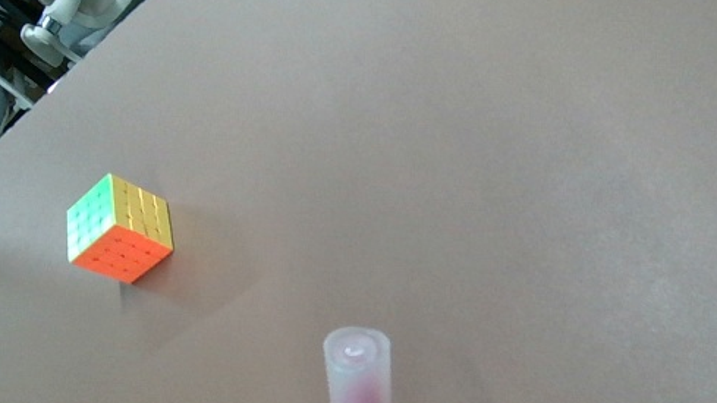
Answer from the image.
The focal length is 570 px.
Question: If the colour cube located at (119,223) were pushed directly toward the centre of the photo, which way would it move in the image, left or right?
Answer: right

Question: Relative to the colour cube located at (119,223), is steering to the left a move toward or away from it?
Answer: toward

